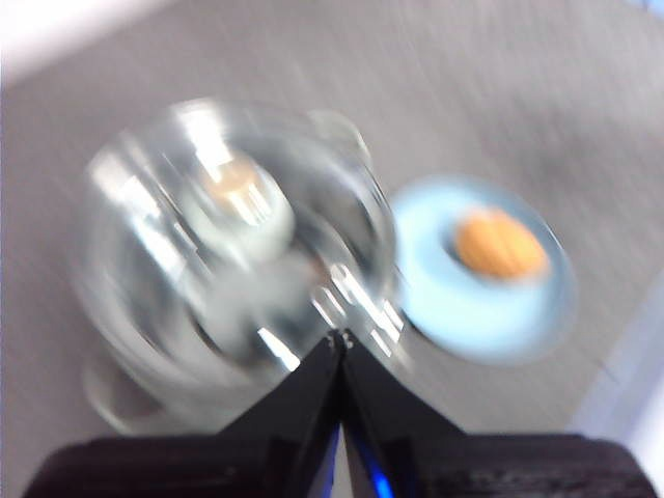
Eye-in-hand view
Say which is nearer to the lens: the steamer seen at (233, 250) or the spot at (486, 108). the steamer seen at (233, 250)
In this picture, how far from the camera is the spot at (95, 351)? In inches, please. around 18.0 inches
Compare the depth of the spot at (486, 43) and the spot at (147, 253). Which is farther? the spot at (486, 43)
Could you estimate how far the spot at (52, 411) is from the camera? In inches, please. around 16.8 inches
which one is more distant the spot at (338, 100) or the spot at (171, 183) the spot at (338, 100)
